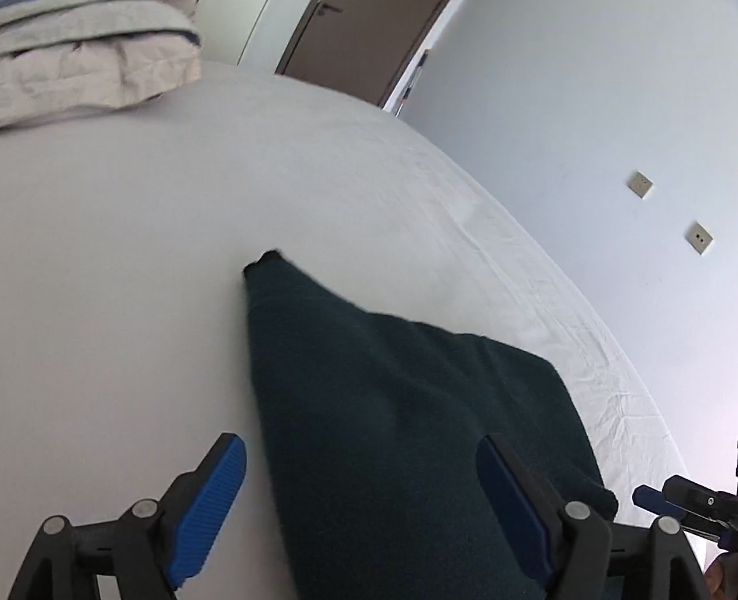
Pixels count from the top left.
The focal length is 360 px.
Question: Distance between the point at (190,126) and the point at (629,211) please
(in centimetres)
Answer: Best guess: 146.4cm.

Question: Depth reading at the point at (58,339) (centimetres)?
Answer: Its depth is about 14.7cm.

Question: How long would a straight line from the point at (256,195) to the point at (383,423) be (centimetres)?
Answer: Roughly 27.8cm in a straight line.

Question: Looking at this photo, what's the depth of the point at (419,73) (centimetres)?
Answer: 236.0cm or so.

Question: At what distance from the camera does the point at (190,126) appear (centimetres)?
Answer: Looks like 43.1cm.

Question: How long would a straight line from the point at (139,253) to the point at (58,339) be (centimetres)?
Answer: Best guess: 9.5cm.

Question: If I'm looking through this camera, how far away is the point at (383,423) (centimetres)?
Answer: Approximately 18.3cm.

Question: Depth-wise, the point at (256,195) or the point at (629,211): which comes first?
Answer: That's the point at (256,195).

